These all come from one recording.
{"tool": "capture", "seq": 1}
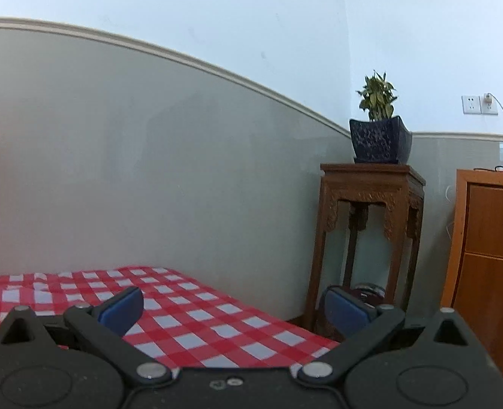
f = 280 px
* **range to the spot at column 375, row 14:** 1225mm
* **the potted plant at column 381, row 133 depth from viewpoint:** 844mm
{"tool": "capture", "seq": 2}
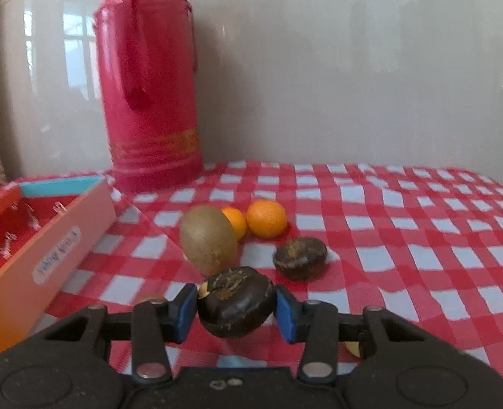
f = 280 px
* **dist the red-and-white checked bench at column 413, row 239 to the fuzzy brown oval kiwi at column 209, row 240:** 207mm
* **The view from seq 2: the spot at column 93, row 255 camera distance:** 254mm
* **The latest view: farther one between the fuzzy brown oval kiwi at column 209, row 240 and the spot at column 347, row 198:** The spot at column 347, row 198
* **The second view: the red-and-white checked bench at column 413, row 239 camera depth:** 257mm
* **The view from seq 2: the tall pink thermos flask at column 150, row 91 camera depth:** 334mm
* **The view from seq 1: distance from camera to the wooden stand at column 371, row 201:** 809mm
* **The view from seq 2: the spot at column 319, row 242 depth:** 217mm
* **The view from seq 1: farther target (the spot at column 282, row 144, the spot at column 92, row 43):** The spot at column 282, row 144
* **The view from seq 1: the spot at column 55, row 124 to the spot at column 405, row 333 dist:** 644mm
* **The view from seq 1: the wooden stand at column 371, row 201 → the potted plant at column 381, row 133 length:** 237mm
